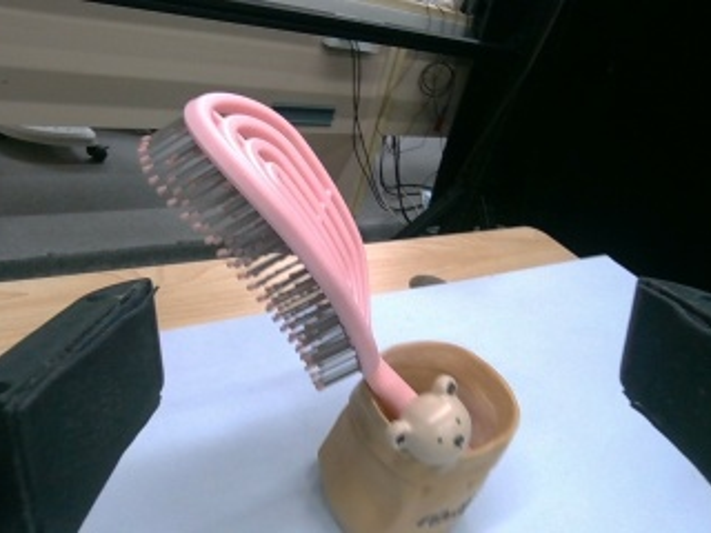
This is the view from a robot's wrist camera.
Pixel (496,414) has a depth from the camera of 0.24 metres.
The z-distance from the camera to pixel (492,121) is 1.37 metres.
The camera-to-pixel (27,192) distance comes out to 1.44 metres.
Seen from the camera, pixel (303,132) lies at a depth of 1.51 metres.
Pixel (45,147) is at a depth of 1.67 metres.
